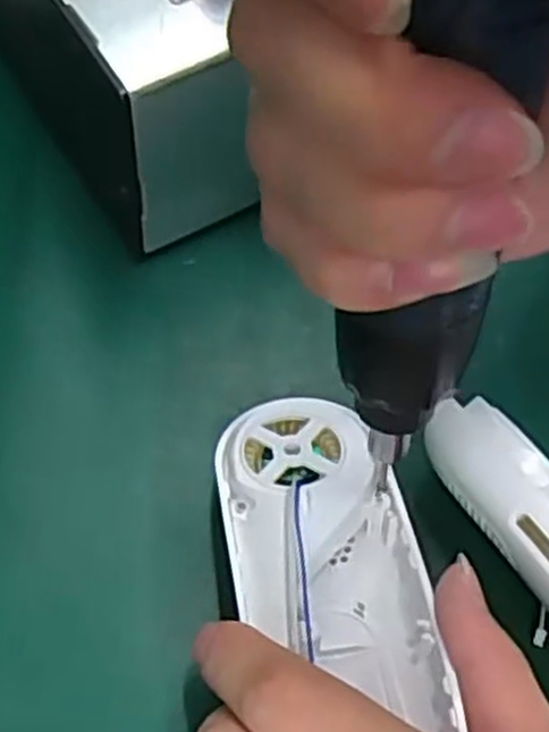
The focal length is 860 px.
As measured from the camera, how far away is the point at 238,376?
29.8 centimetres

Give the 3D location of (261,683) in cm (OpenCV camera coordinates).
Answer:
(-0.3, 7.0, 18.4)

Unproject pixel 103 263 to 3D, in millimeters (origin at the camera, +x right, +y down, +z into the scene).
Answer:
(-63, -36, 317)

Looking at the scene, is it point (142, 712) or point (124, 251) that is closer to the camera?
point (142, 712)

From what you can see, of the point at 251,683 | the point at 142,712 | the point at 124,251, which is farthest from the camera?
the point at 124,251

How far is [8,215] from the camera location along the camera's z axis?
32.5 cm

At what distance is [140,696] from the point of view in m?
0.25

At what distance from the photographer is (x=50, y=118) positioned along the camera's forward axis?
33.2cm

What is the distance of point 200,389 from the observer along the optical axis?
296 millimetres

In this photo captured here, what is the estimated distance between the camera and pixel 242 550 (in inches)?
9.38

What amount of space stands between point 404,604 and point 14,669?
4.55 inches

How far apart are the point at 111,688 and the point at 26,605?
36 mm

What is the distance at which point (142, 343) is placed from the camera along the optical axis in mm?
304

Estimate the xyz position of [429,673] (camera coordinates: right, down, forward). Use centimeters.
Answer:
(4.1, 8.3, 22.6)

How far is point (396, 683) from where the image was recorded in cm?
22.8

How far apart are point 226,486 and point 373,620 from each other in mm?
58

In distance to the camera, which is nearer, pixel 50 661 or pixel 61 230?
pixel 50 661

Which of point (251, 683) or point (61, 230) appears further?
point (61, 230)

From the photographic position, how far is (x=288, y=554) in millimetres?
236

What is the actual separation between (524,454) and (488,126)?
5.03 inches

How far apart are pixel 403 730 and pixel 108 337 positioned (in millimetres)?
174

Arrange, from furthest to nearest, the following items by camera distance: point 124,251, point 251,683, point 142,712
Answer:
point 124,251 → point 142,712 → point 251,683

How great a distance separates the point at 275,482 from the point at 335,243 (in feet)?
0.34
